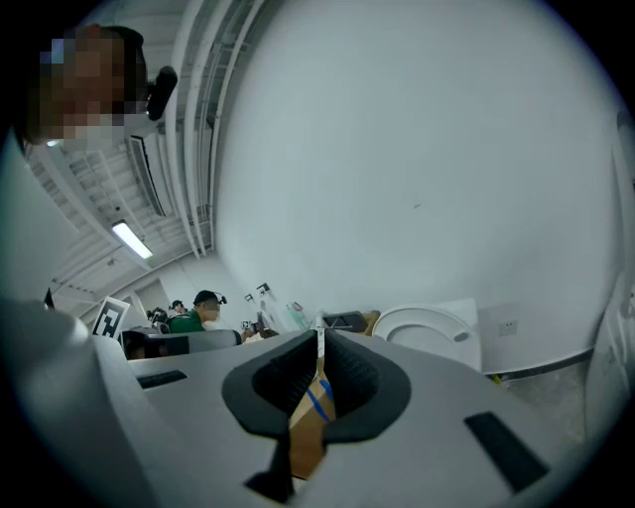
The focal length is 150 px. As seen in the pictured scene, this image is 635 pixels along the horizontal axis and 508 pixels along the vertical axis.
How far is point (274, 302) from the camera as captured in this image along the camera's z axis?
188.0cm

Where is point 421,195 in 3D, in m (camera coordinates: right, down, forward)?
(0.349, -0.203, 0.438)

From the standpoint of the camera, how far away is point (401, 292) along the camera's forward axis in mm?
635

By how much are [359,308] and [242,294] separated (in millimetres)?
3339

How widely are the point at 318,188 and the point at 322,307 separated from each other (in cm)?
85.3

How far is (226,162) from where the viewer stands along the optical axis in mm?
1286

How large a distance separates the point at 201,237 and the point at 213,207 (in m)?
1.05

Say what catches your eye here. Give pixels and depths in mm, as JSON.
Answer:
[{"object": "seat", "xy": [429, 330], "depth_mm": 361}]

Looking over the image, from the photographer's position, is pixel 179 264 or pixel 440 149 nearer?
pixel 440 149

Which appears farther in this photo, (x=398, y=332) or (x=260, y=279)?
(x=260, y=279)

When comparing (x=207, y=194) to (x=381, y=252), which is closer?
(x=381, y=252)

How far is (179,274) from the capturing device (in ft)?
9.57

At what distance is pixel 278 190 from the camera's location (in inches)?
36.43

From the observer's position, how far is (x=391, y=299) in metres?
0.69

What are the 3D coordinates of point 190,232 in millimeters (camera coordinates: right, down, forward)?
(-2346, -412, 2223)

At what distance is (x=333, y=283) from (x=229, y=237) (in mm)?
1909

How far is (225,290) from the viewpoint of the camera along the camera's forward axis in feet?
10.88

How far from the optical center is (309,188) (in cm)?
75.3
